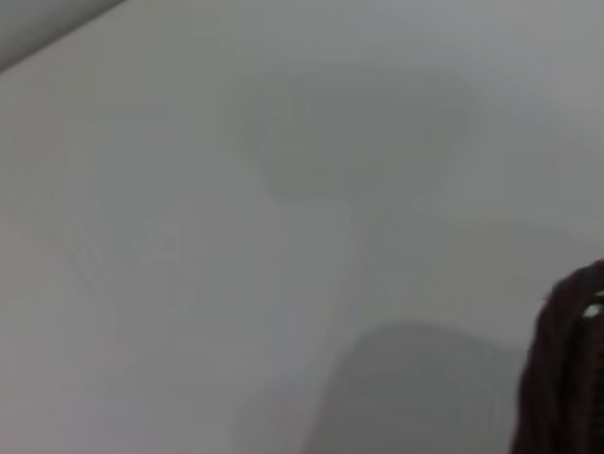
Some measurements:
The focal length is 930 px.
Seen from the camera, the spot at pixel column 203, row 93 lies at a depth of 37.8 cm.
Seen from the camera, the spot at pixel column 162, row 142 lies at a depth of 36.2 cm.
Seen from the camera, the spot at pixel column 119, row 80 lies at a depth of 37.3 cm.
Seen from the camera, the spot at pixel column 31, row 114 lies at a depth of 35.7 cm.
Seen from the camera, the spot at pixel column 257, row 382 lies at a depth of 31.9 cm.
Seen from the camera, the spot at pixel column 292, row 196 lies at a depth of 36.1 cm.
